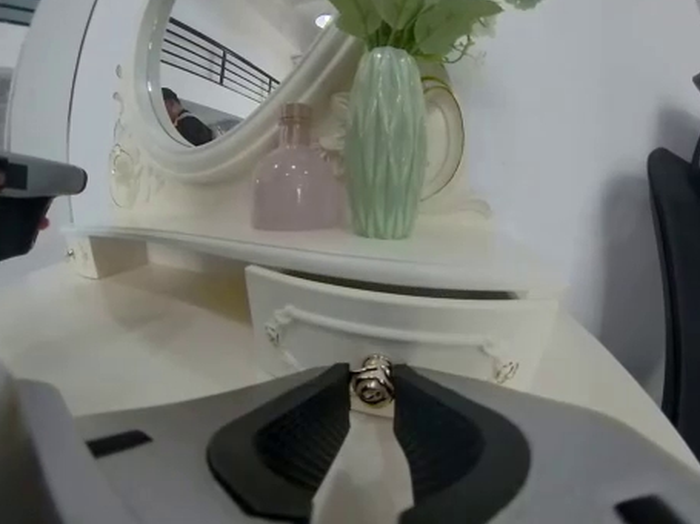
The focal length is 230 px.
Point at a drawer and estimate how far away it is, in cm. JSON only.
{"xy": [393, 315], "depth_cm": 10.6}
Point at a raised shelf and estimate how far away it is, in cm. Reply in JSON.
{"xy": [206, 243], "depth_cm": 14.3}
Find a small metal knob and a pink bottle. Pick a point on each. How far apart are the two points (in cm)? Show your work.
Small metal knob: at (371, 383), depth ≈ 10.1 cm
Pink bottle: at (293, 185), depth ≈ 16.9 cm
Gap across the image ≈ 12.8 cm
Depth gap = 16.9 − 10.1 = 6.8 cm
Total distance = √(gap across the image² + depth gap²) = √(12.8² + 6.8²) = 14.5 cm
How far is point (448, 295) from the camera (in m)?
0.106
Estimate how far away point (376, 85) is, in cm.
12.2
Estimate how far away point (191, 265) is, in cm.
31.8
